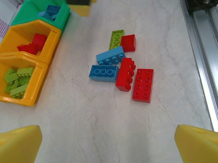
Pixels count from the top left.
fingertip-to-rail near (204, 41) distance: 28 centimetres
